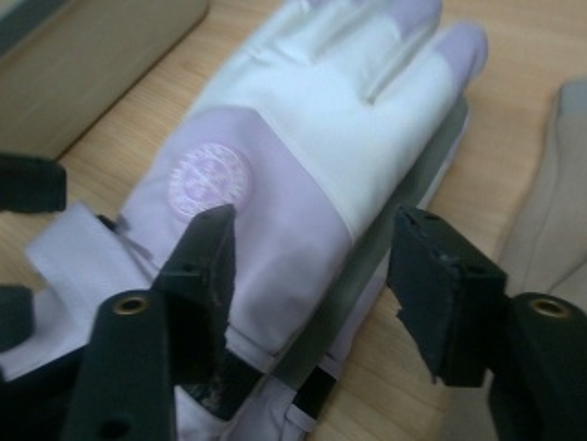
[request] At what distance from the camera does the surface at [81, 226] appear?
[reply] Approx. 13.8 centimeters.
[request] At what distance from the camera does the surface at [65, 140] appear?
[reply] Approx. 27.3 centimeters.
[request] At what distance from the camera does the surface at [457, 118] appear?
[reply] Approx. 18.2 centimeters.
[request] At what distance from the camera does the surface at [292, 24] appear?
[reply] Approx. 16.9 centimeters.
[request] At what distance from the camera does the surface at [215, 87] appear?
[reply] Approx. 16.0 centimeters.
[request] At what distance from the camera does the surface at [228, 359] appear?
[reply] Approx. 9.4 centimeters.
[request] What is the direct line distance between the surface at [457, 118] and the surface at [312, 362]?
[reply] Approx. 12.4 centimeters.
